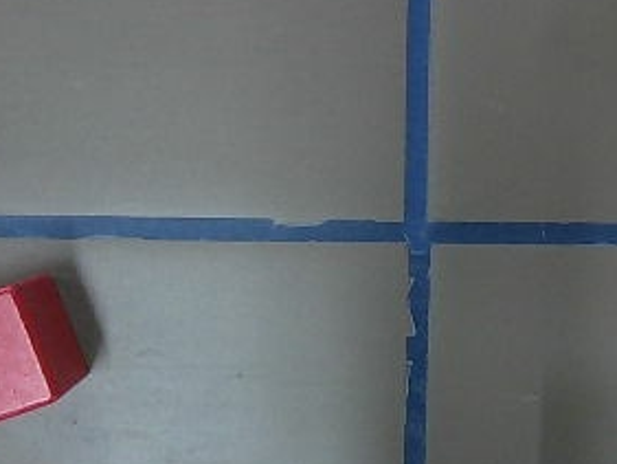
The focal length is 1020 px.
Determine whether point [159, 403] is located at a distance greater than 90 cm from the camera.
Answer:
no
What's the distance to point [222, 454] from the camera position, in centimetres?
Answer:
45.6 cm
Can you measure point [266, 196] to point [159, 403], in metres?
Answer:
0.104 m
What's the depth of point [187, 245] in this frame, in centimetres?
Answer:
45.1 cm
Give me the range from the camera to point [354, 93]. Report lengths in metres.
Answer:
0.445 m
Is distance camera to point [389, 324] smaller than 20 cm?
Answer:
no
